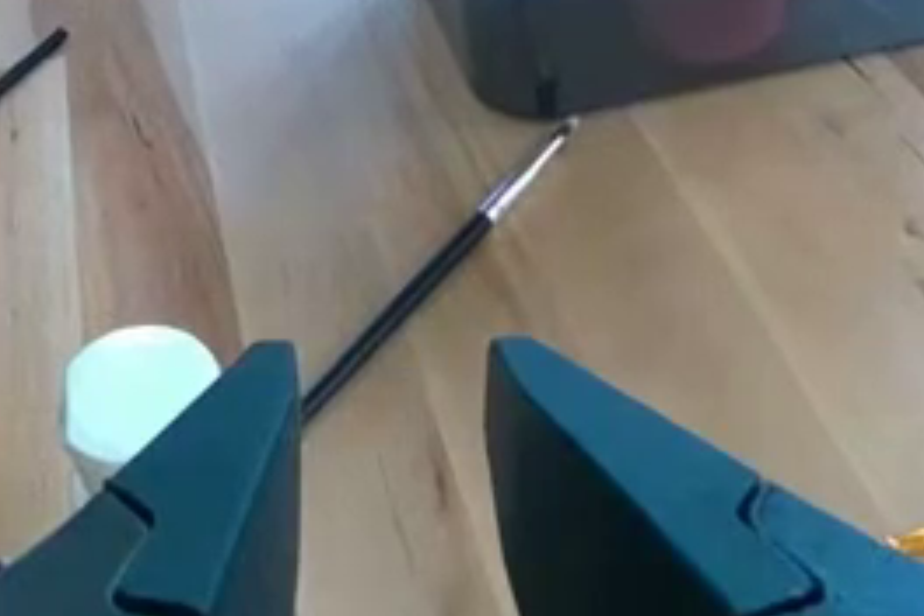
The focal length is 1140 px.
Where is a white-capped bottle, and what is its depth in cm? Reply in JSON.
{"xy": [141, 397], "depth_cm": 18.0}
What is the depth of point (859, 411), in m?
0.275
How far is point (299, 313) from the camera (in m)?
0.317
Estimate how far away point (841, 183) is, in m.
0.329
